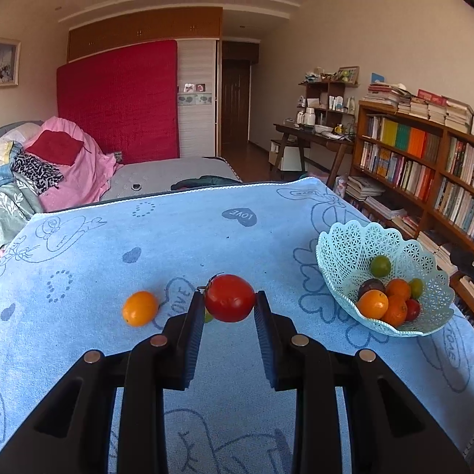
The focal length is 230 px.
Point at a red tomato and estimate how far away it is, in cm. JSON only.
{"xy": [230, 298], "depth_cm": 11.1}
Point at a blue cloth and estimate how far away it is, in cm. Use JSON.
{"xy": [52, 300], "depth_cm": 23.6}
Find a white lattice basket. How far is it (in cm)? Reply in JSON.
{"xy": [345, 251], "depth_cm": 31.2}
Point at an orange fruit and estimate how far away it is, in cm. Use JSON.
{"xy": [141, 306], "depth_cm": 22.1}
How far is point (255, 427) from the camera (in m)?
0.145
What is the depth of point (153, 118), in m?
2.510
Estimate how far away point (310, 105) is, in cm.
216.8
